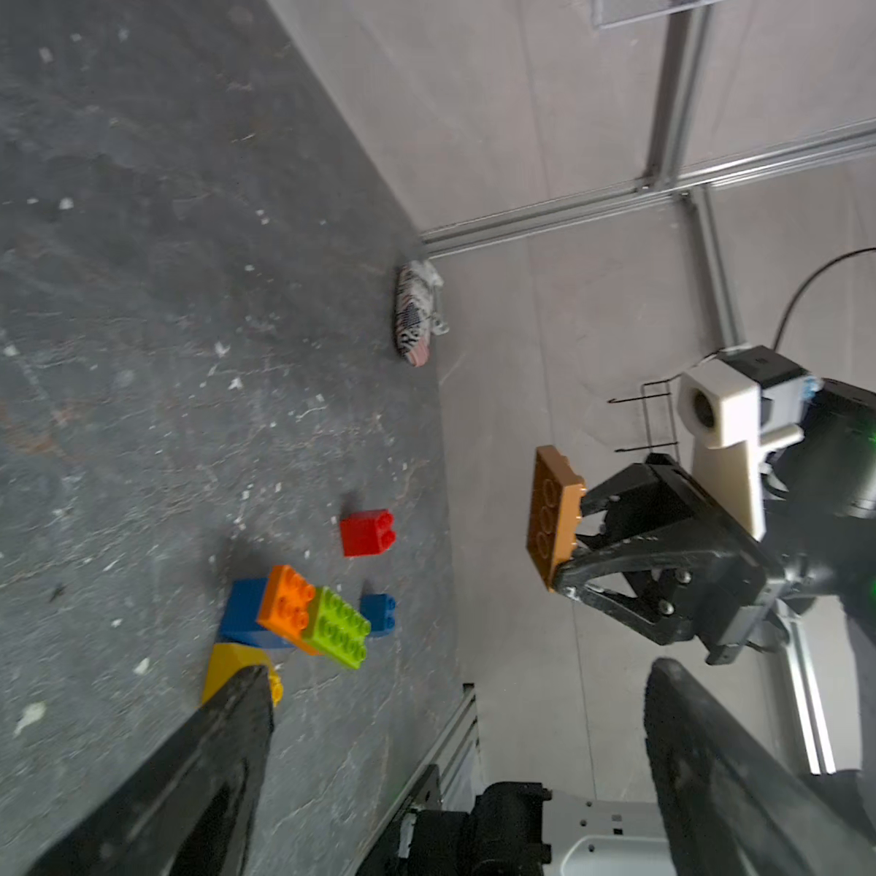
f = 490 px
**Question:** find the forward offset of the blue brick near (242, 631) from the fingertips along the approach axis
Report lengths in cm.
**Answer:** 14.7 cm along the approach axis.

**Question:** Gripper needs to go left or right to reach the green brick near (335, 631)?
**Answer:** Easy: left.

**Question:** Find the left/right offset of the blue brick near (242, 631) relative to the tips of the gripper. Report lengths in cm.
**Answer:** Roughly 12.8 cm to the left for the blue brick near (242, 631).

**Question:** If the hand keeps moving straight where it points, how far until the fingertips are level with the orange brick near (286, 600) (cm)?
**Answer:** Approximately 14.8 cm.

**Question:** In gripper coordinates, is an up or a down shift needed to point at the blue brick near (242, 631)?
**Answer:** In the gripper's own frame, pointing straight at the blue brick near (242, 631) requires the gripper to move down.

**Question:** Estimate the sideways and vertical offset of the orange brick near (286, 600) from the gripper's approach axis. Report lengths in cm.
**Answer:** Aligning the claw with the orange brick near (286, 600) in the end effector's frame takes 9.8 cm to the left and 12.9 cm down.

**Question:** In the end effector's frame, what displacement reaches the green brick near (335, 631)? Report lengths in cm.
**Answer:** Using the gripper's own axes, the move from the fingertips to the green brick near (335, 631) is 7.7 cm to the left, 16.8 cm down and 16.1 cm forward.

